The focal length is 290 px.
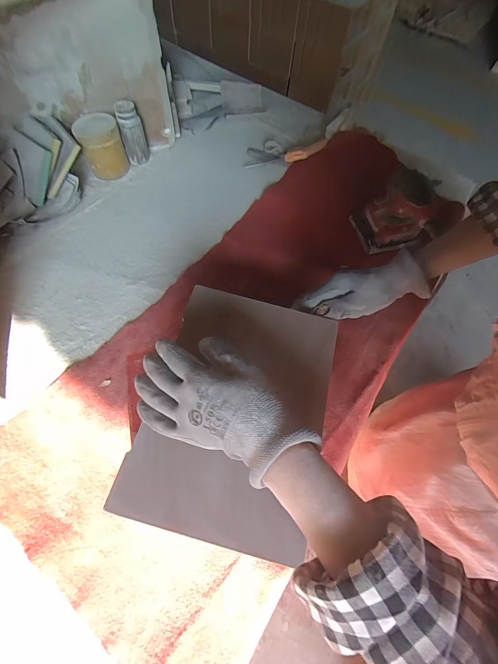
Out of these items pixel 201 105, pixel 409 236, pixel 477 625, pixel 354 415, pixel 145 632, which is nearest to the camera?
pixel 477 625

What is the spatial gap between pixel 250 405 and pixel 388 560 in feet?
0.424

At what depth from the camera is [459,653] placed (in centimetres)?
16.7

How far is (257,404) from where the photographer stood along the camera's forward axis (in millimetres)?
237

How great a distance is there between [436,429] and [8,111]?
985 mm

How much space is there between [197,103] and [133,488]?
921 millimetres

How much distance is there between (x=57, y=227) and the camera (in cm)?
57.7

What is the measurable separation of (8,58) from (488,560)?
1085 mm

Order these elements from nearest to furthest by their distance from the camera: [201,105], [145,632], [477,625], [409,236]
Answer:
[477,625], [145,632], [409,236], [201,105]

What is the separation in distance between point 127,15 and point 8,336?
575mm

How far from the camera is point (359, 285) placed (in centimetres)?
38.2

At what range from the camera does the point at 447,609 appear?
0.172m

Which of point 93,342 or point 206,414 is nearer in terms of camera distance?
point 206,414

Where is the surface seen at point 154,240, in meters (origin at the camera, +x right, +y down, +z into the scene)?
(-0.189, -0.182, 0.588)

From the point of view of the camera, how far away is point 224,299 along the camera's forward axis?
0.396m

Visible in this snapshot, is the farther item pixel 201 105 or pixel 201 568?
pixel 201 105

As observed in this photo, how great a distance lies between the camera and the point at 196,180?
675mm

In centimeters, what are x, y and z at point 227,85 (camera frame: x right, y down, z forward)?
(-5.9, -66.4, 79.3)

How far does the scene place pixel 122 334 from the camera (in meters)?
0.490

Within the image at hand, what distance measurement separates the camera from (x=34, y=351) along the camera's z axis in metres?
0.474

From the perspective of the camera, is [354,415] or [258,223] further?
[258,223]

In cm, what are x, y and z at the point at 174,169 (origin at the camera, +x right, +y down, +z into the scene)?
(-17.3, -37.7, 68.4)

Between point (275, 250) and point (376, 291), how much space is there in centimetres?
25.8
